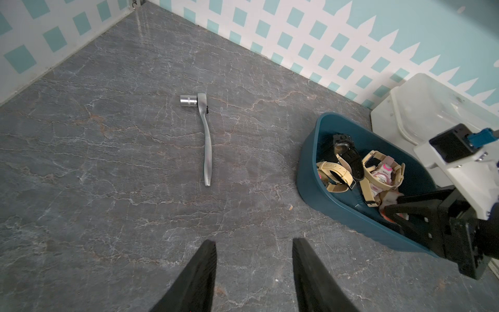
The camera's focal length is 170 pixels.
### I need to center on the ratchet wrench at [206, 140]. Shift left or right?
left

### Forward gap along the gripper's axis between gripper tips and the ratchet wrench at [206, 140]? In m, please. Round it.
0.17

### Is the black watch at [344, 143] less than 0.1 metres away from the gripper tips or not?
no

